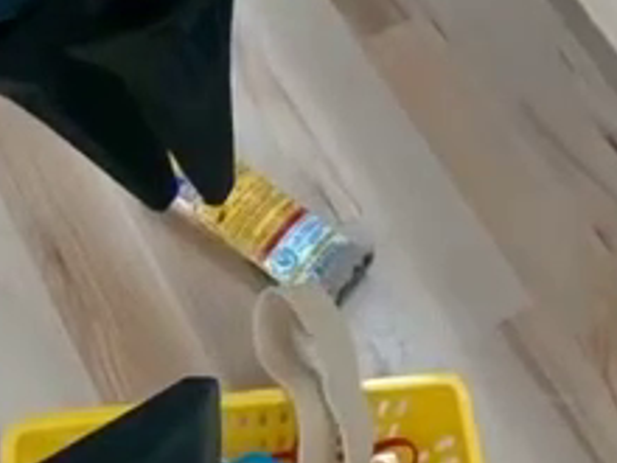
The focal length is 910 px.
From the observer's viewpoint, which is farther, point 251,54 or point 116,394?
point 251,54

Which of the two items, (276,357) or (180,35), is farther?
(276,357)

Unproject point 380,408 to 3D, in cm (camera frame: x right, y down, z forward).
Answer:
(2.5, 6.2, 31.7)

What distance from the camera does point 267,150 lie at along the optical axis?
16.04 inches

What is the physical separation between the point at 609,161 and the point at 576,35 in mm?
161

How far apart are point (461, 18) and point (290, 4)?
8.4 cm

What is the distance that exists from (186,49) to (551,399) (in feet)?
0.716

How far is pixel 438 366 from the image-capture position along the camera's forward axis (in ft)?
1.215

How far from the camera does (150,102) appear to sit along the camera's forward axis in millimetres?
242

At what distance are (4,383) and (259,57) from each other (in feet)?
0.600

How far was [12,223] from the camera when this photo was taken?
385mm

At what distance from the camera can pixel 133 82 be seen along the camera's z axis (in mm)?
235

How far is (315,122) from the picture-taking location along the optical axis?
1.363ft

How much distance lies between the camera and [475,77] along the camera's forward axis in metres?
0.432

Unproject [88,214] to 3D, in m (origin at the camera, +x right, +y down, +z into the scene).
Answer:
(-0.092, -0.007, 0.388)

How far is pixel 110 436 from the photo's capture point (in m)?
0.087

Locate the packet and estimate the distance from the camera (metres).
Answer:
(301,253), 0.366 metres
